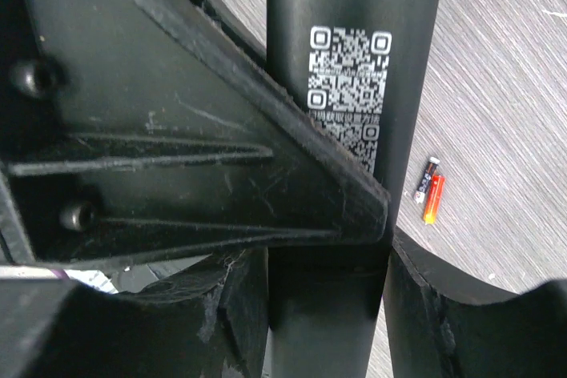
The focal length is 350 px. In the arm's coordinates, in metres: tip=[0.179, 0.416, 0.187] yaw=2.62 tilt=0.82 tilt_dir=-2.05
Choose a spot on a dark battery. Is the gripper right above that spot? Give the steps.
Dark battery: at (424, 186)
Going straight down, the gripper lands at: (328, 226)
Error right in the picture ≈ 0.075 m
Error up in the picture ≈ 0.008 m
Picture right, in the arm's axes = (cos(yaw), sin(yaw)) = (cos(2.62), sin(2.62)) = (-0.867, 0.498)
Picture up, in the arm's axes = (-sin(yaw), cos(yaw)) = (-0.498, -0.867)
Move = error right * picture right + error up * picture up = 0.075 * (-0.867, 0.498) + 0.008 * (-0.498, -0.867) = (-0.069, 0.030) m
Target = tip + move = (0.179, 0.416) + (-0.069, 0.030) = (0.110, 0.446) m
Length of the move = sqrt((-0.069)^2 + 0.030^2) = 0.075 m
Lined up (within 0.02 m)? 0.075 >= 0.02, so no
